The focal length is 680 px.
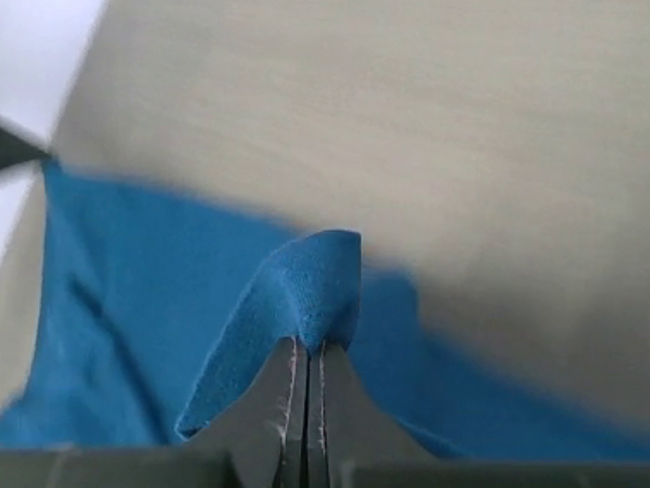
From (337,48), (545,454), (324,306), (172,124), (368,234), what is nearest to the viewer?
(324,306)

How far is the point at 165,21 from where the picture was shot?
1.906 ft

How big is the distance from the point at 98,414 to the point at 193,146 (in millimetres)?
209

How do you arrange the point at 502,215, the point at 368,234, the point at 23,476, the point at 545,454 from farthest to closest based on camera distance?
the point at 368,234
the point at 502,215
the point at 545,454
the point at 23,476

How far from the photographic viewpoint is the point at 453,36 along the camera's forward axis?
1.237 ft

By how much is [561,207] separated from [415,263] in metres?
0.080

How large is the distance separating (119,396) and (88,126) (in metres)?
0.273

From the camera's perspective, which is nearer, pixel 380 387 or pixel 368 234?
pixel 380 387

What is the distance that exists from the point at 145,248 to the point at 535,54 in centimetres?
31.2

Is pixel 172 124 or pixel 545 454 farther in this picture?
pixel 172 124

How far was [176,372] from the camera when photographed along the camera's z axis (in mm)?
450

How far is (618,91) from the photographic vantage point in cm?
30.7

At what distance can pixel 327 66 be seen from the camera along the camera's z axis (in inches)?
17.17

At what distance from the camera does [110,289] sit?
1.733 ft

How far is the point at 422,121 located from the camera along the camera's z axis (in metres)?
0.375

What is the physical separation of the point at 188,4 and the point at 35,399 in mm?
351

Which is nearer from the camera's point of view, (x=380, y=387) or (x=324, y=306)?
(x=324, y=306)

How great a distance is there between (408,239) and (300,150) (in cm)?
11.0

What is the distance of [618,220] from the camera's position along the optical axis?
11.49 inches

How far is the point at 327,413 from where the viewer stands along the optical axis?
9.8 centimetres

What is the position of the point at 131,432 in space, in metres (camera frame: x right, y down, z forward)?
(-0.131, 0.128, 0.450)

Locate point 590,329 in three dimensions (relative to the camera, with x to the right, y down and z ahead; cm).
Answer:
(11.4, 3.7, 28.7)

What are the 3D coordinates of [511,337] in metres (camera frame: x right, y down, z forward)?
(0.086, 0.043, 0.309)
